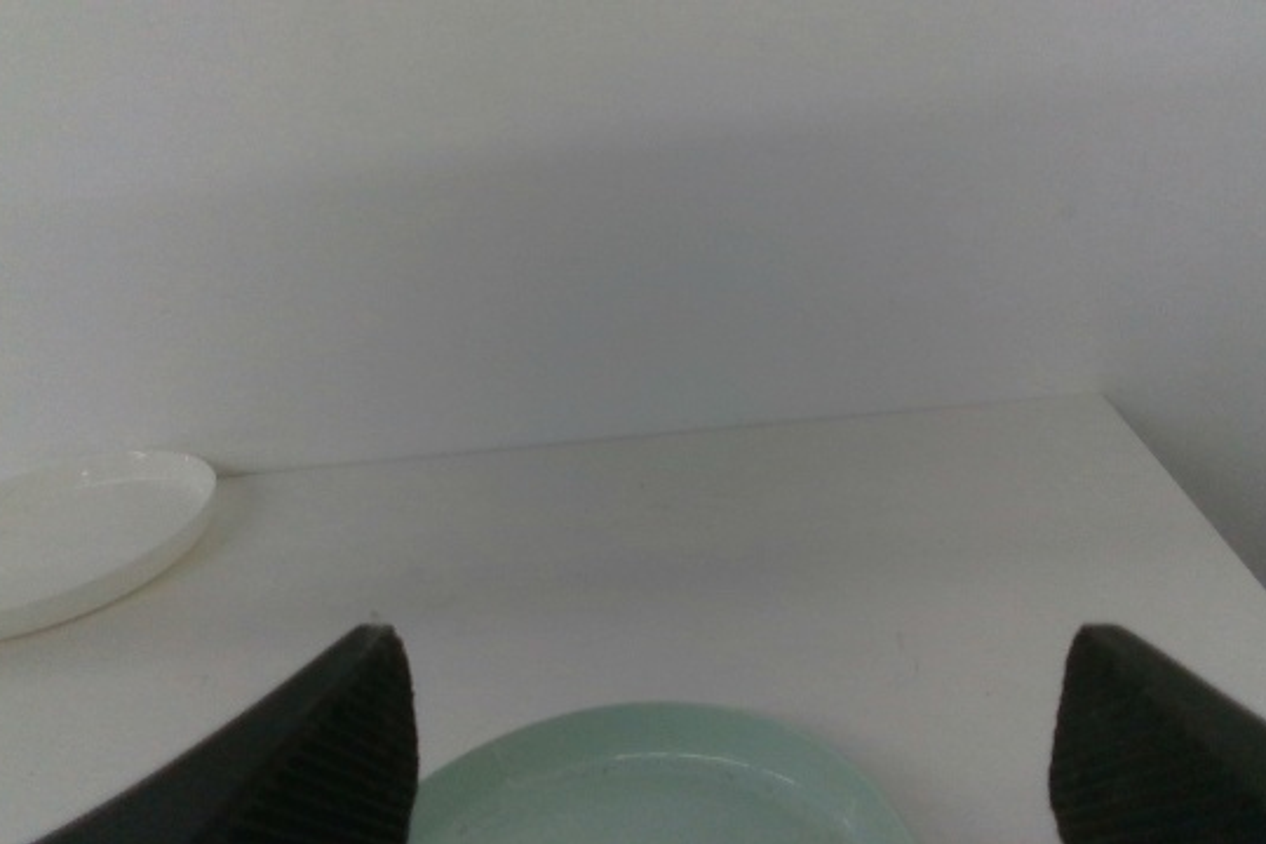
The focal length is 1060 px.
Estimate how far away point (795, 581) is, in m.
0.49
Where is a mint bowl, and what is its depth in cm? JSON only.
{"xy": [658, 788], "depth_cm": 37.6}
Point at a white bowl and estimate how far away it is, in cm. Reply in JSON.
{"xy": [45, 541], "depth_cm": 62.4}
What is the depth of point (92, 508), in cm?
65.9
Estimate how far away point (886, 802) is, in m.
0.34
